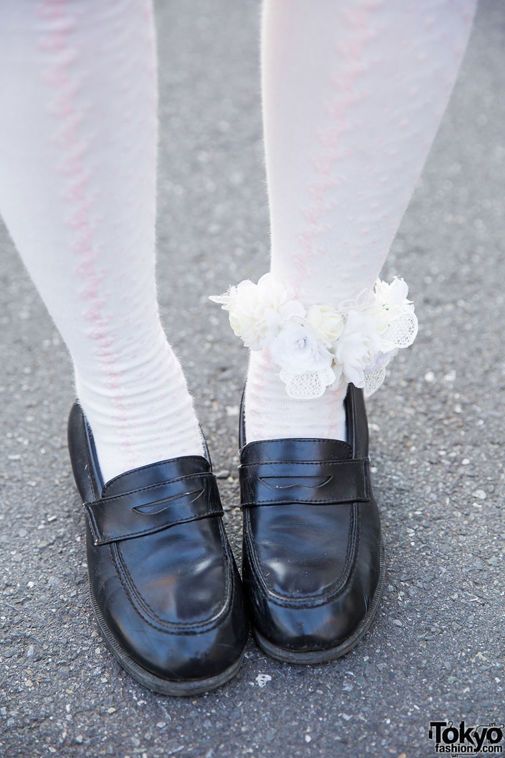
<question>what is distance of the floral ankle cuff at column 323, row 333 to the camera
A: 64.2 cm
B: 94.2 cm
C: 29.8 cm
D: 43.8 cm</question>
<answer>A</answer>
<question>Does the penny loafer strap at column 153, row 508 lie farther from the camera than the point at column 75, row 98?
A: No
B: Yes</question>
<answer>B</answer>
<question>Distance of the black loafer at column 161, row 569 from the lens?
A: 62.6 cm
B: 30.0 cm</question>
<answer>A</answer>
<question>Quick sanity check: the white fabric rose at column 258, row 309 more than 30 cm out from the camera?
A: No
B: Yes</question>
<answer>B</answer>
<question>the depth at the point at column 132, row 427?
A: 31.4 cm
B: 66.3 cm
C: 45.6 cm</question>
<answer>B</answer>
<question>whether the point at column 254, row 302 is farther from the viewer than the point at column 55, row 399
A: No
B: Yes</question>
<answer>A</answer>
